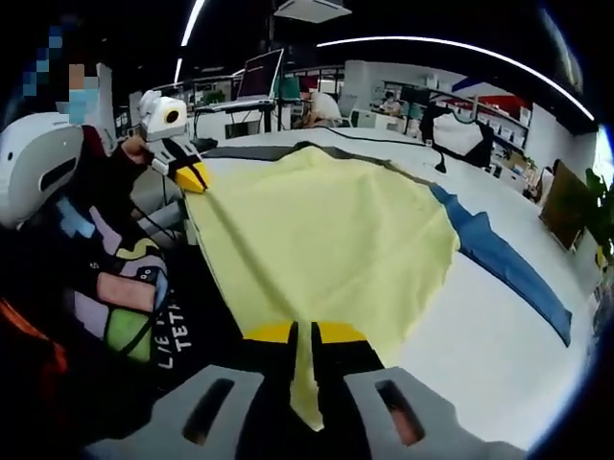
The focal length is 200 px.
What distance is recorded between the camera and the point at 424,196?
0.306m

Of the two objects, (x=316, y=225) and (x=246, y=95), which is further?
(x=246, y=95)

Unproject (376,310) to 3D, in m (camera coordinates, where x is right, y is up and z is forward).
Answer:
(0.053, -0.061, 0.136)

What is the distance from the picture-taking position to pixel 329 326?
0.098m

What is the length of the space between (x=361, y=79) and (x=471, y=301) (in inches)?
267.19

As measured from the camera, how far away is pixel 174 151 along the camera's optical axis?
0.832 ft

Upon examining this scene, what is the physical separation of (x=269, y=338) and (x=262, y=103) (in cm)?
82.9

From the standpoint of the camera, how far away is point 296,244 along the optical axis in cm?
19.4

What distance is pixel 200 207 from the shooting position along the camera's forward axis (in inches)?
9.38

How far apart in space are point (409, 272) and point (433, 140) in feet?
3.677

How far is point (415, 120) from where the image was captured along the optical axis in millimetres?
3128

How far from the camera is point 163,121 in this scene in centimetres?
22.1

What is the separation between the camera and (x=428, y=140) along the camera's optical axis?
3.042ft

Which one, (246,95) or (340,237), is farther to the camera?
(246,95)

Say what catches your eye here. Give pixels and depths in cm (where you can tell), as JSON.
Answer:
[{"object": "blue strip", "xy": [508, 264]}, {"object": "garment", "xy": [326, 230], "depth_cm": 21.5}]

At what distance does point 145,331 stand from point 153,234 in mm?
290

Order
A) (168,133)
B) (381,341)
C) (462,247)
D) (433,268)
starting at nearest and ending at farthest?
1. (381,341)
2. (433,268)
3. (462,247)
4. (168,133)

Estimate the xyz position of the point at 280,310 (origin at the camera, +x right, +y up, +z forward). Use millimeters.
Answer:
(-18, -59, 136)
